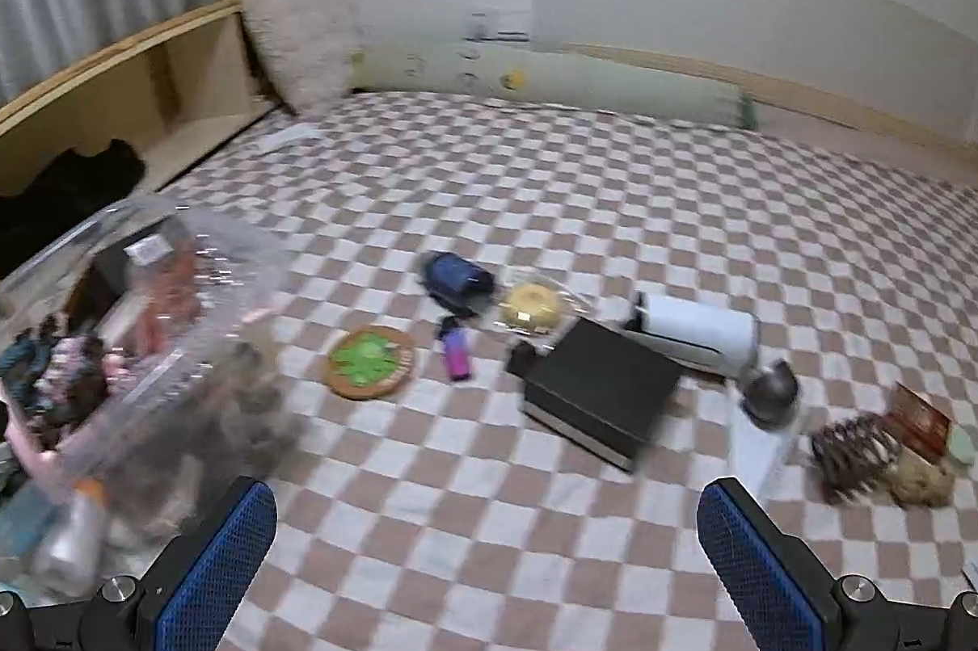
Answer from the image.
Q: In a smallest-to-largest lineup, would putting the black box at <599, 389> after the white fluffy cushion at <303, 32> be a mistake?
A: Yes.
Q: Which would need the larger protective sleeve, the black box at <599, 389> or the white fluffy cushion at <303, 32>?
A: The white fluffy cushion.
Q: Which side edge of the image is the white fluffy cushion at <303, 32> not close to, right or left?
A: Right.
